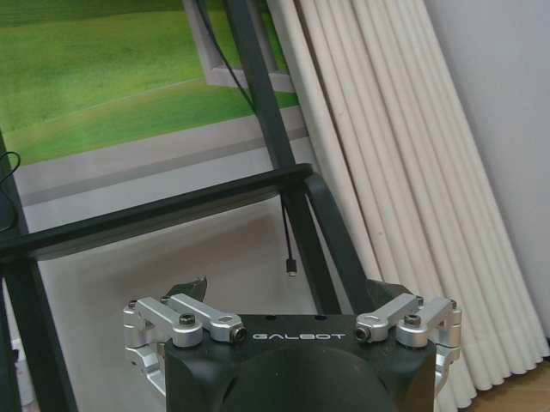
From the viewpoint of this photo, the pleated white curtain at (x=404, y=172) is 76 cm away.
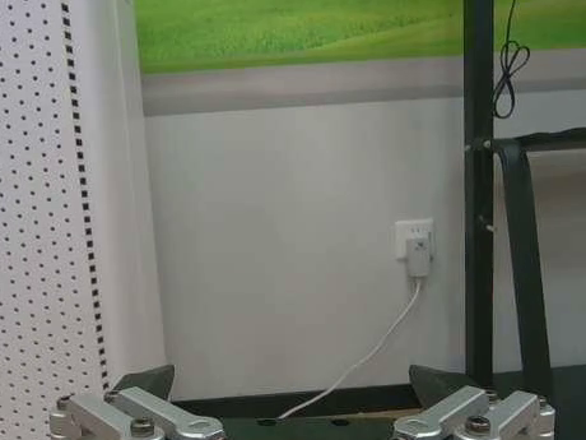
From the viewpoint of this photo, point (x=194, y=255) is 109 cm away.
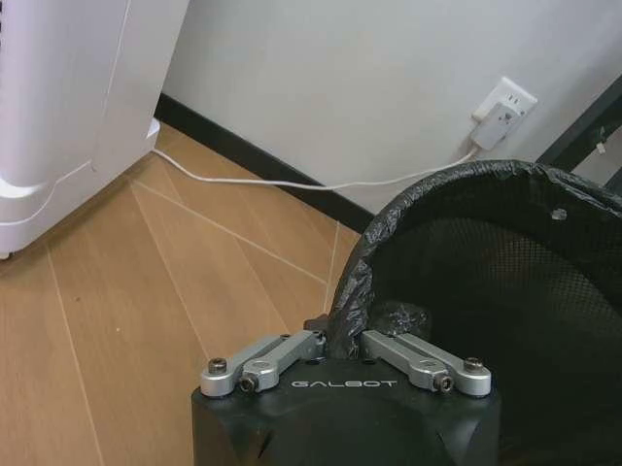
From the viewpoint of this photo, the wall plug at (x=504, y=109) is 72 cm away.
